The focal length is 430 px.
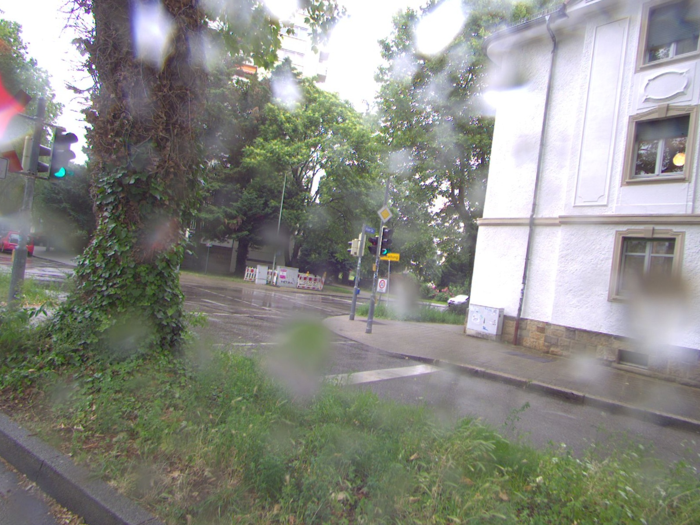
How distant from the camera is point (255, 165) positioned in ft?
107

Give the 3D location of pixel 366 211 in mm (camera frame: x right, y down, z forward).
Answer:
(1493, -4326, 38431)

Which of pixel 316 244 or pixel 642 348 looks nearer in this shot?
pixel 642 348

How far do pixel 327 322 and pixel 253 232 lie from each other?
21326mm

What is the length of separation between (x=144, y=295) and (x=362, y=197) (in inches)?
1249

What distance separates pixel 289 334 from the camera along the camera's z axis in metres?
10.7

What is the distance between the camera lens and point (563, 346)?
11.8 meters

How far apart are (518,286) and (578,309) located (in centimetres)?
208

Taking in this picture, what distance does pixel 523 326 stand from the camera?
13.0 metres

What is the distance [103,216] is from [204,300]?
29003 millimetres

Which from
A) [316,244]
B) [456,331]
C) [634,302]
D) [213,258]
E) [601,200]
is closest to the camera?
[634,302]

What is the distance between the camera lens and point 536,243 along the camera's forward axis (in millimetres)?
13121

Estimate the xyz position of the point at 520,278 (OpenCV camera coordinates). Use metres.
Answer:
(5.40, 0.47, 13.39)

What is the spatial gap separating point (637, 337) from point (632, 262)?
2.04 meters

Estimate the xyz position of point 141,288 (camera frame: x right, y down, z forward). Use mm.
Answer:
(-2027, 254, 4345)

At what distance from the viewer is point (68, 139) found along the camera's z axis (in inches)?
291

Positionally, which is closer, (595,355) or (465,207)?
(595,355)

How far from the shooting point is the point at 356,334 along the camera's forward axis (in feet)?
41.7

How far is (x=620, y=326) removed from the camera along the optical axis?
10.8 meters

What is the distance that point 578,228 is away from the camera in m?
11.9

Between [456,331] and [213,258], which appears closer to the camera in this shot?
[456,331]

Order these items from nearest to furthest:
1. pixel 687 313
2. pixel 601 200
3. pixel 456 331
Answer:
pixel 687 313 < pixel 601 200 < pixel 456 331

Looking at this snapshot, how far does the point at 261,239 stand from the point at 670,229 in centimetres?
2827
